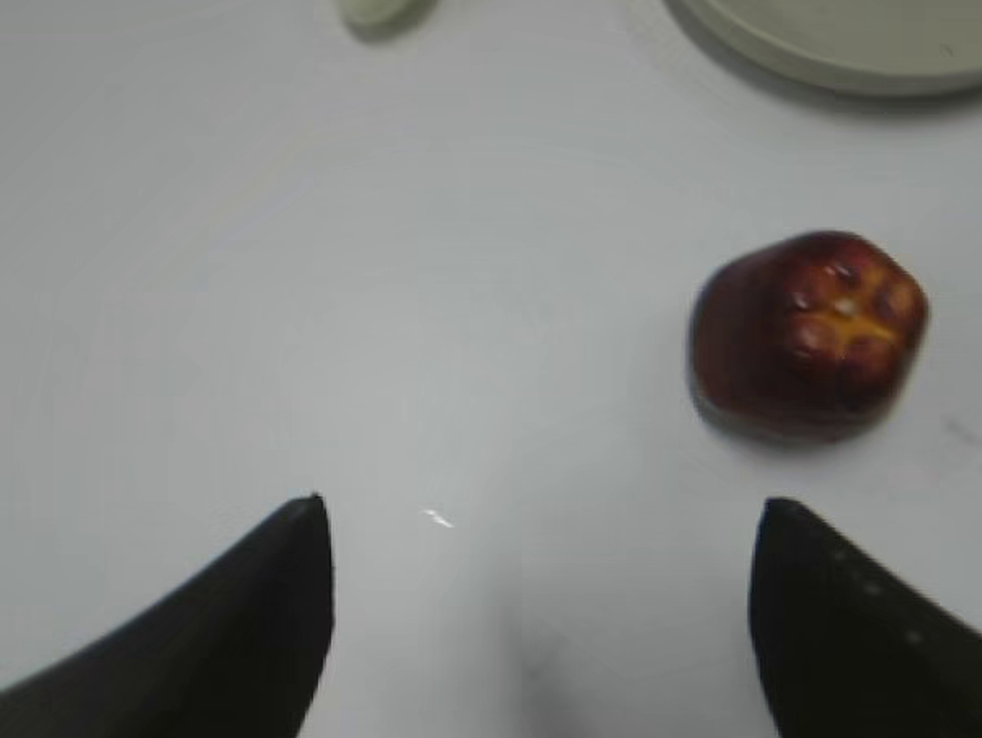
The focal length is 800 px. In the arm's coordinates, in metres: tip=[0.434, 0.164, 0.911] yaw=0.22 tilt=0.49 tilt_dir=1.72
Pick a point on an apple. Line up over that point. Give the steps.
Apple: pixel (808, 332)
Where the gripper would land: (515, 508)
Gap right in the image ≈ 0.071 m
Gap up in the image ≈ 0.049 m
Image right, in the arm's axes = (cos(yaw), sin(yaw)) = (cos(0.22), sin(0.22)) = (0.976, 0.218)
Image up, in the arm's axes = (-sin(yaw), cos(yaw)) = (-0.218, 0.976)
Move = gap right × image right + gap up × image up = 0.071 × (0.976, 0.218) + 0.049 × (-0.218, 0.976) = (0.059, 0.063) m
Target = tip + move = (0.434, 0.164) + (0.059, 0.063) = (0.493, 0.227) m
Distance to move = √(0.059² + 0.063²) = 0.086 m
Lined up before the move (within 0.02 m)? 0.086 ≥ 0.02, so no
